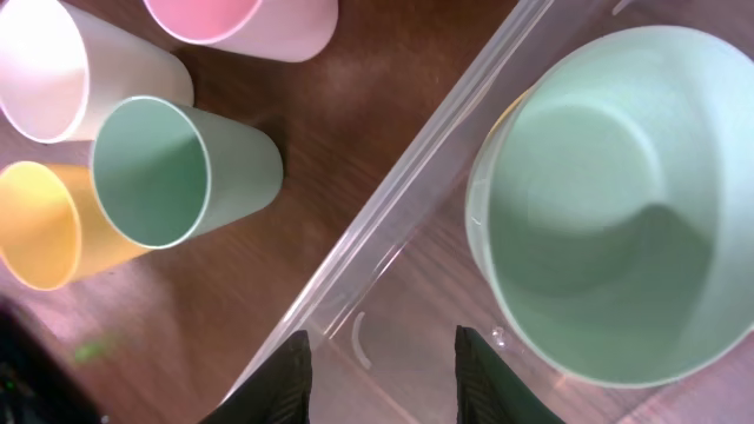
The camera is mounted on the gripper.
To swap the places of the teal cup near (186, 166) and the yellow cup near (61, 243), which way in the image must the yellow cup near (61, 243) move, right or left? right
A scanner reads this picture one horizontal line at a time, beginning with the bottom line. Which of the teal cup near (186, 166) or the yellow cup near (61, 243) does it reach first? the yellow cup
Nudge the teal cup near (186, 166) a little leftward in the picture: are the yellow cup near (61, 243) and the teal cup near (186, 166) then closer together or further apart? closer together
